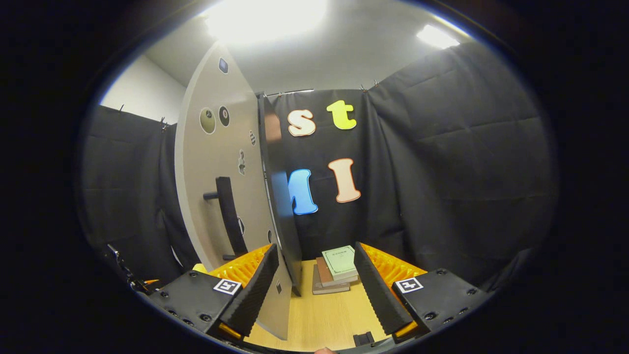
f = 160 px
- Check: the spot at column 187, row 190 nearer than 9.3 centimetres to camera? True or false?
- False.
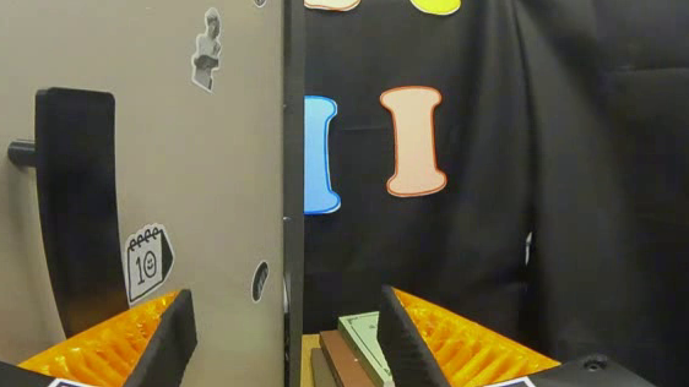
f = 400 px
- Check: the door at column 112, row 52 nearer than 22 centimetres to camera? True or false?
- True.
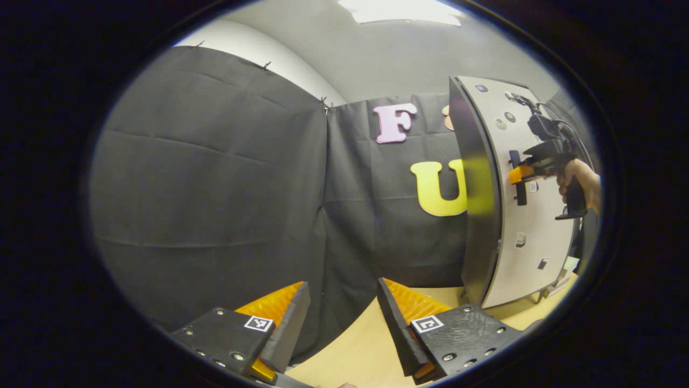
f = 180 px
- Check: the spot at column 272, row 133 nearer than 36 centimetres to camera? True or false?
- False.
